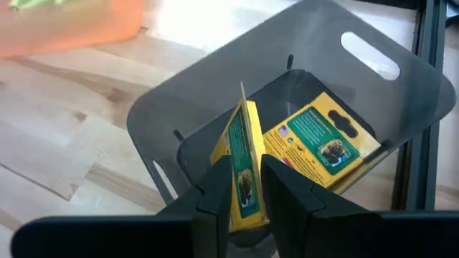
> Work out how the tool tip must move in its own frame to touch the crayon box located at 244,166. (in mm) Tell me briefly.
Travel 2 mm left, 8 mm down and 13 mm forward.
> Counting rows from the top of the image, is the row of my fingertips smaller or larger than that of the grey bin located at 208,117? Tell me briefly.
The row number is larger for the fingertips.
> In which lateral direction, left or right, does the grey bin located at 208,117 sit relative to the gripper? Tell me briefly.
Left!
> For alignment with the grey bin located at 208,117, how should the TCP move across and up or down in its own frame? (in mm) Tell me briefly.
The gripper should go 31 mm left and 22 mm down.
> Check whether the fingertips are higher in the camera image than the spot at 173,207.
Yes.
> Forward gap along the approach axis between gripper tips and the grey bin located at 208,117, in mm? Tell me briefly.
The grey bin located at 208,117: 136 mm.
